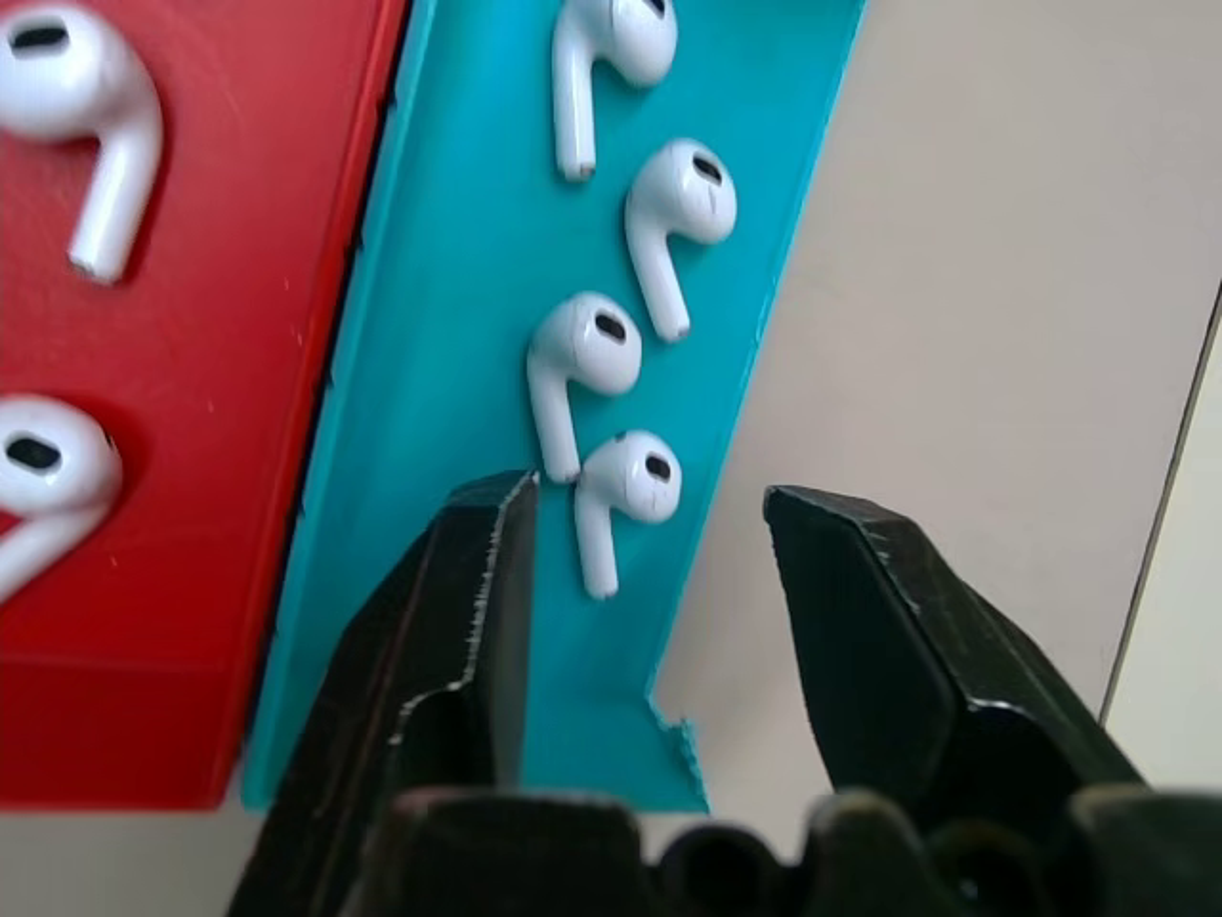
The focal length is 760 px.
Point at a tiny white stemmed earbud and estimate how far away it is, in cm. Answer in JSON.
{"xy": [631, 476], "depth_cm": 12.5}
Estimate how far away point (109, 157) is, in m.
0.092
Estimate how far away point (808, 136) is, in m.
0.133
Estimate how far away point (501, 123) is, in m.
0.113
